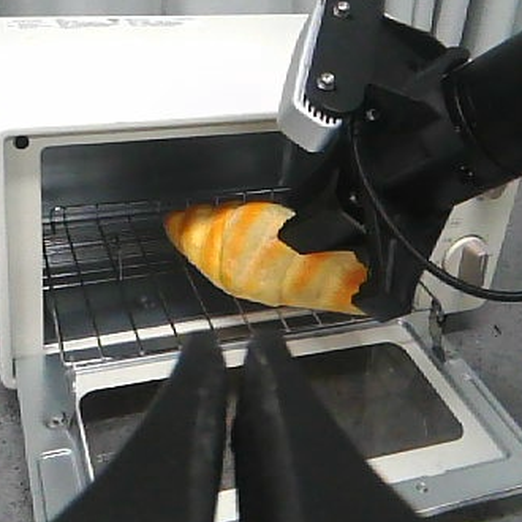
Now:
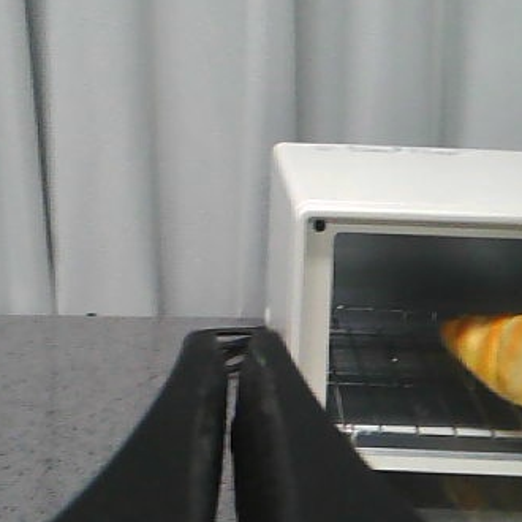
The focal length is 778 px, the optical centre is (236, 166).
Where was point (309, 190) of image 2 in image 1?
[6, 100]
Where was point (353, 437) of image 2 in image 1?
[71, 355]
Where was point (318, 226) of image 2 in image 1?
[20, 143]
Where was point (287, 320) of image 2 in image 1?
out of view
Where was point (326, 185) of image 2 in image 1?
[26, 85]
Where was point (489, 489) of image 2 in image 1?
hidden
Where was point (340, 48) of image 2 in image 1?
out of view
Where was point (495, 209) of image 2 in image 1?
[215, 107]
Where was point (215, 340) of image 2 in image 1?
on the gripper
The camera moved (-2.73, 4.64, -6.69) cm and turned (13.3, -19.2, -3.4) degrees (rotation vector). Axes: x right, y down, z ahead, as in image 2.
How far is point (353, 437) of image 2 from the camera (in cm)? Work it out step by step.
Same point in image 1: (71, 355)
Lens distortion: small
With the camera's turn undone = (71, 355) rotated by (-13.3, 19.2, 3.4) degrees = (315, 554)
Parallax in y = 554 - 437 = 117 px
Pixels from centre = 554 - 166 = 388 px
Depth = (focal length · move down - pixels from centre · move ahead) / parallax = (778 · 4.64 - 388 · (-6.69)) / 117 = (3609.92 - (-2595.72)) / 117 = 6205.64 / 117 = 53.0 cm
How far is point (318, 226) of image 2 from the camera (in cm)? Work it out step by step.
Same point in image 1: (20, 143)
Lens distortion: small
With the camera's turn undone = (20, 143) rotated by (-13.3, 19.2, 3.4) degrees = (282, 320)
Parallax in y = 320 - 226 = 94 px
Pixels from centre = 320 - 166 = 154 px
Depth = (focal length · move down - pixels from centre · move ahead) / parallax = (778 · 4.64 - 154 · (-6.69)) / 94 = (3609.92 - (-1030.26)) / 94 = 4640.18 / 94 = 49.4 cm
